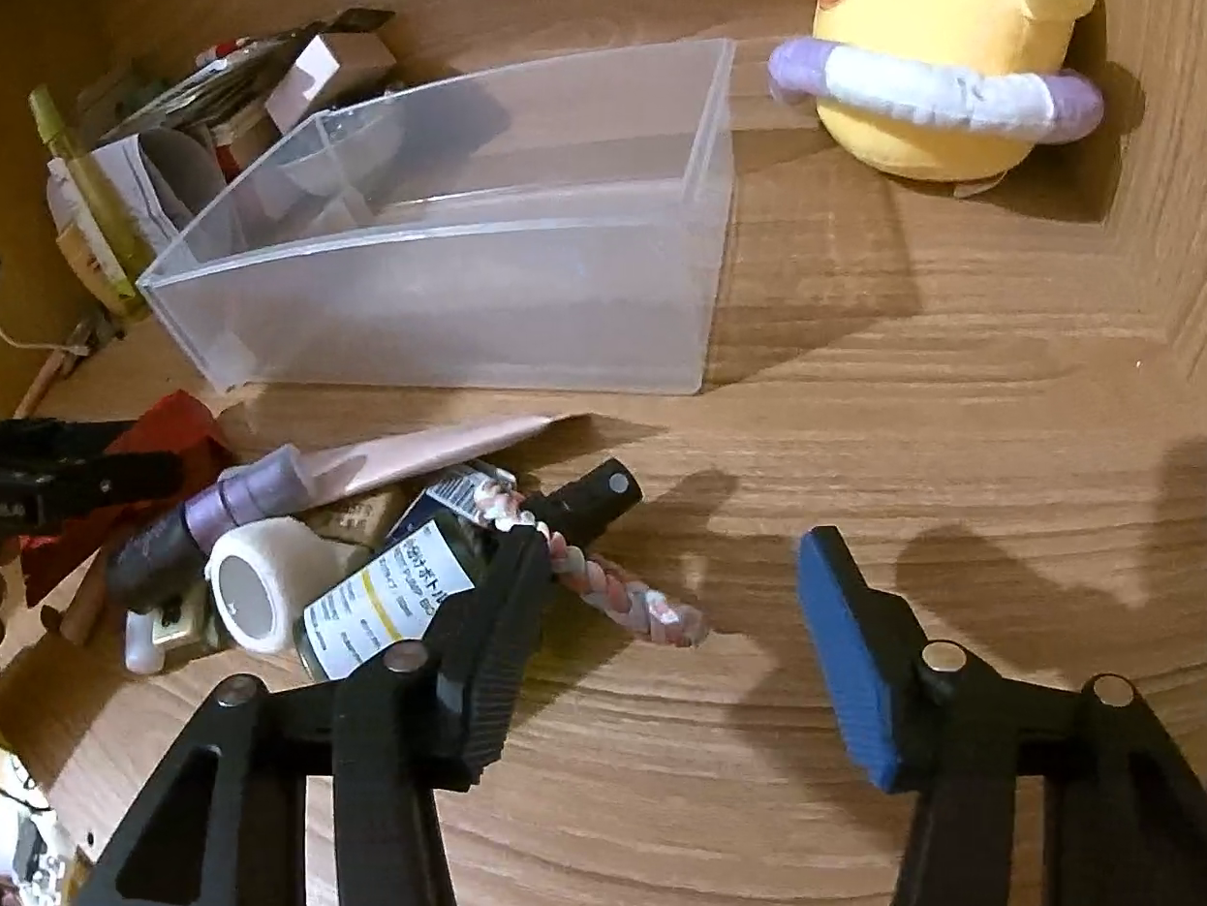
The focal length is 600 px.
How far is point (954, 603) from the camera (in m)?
0.139
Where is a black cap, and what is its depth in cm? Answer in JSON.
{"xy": [580, 510], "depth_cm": 14.3}
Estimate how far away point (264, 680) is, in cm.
14.5
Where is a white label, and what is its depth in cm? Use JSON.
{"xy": [391, 597], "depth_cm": 12.0}
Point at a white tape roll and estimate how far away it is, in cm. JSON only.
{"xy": [273, 566], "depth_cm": 13.5}
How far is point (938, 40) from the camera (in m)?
0.185
